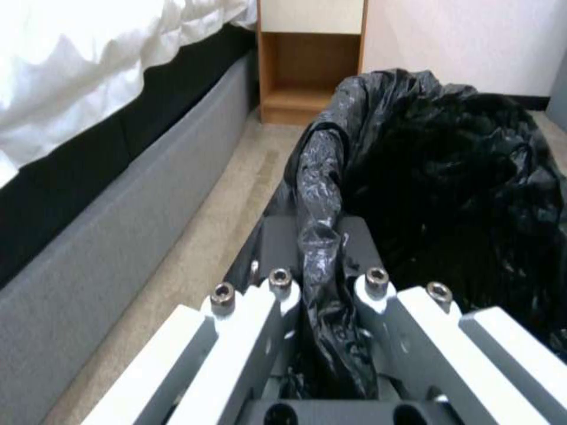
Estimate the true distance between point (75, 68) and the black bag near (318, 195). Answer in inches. 15.8 in.
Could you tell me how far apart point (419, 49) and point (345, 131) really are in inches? 55.2 in.
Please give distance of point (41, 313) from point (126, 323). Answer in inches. 6.7 in.
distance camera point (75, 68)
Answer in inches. 14.5 in.
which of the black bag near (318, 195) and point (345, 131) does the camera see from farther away Point (345, 131).
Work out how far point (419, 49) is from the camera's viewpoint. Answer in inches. 51.2 in.
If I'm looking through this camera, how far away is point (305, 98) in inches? 48.8 in.
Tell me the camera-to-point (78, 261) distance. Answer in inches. 18.1 in.
